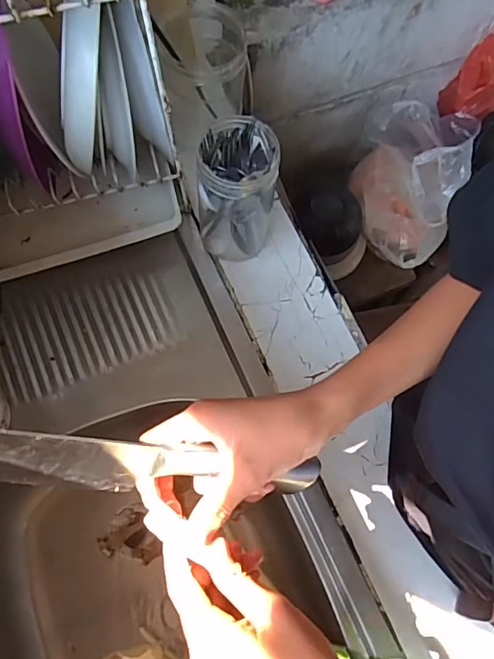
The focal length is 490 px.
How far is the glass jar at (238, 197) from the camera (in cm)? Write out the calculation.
Endpoints: (238, 117), (238, 261)
Real size ≈ 17.4 cm
Size in pixels = 261 − 117 = 144 px
Depth = focal length × real size ÷ size in pixels = 490 × 17.4 ÷ 144 = 59.2 cm
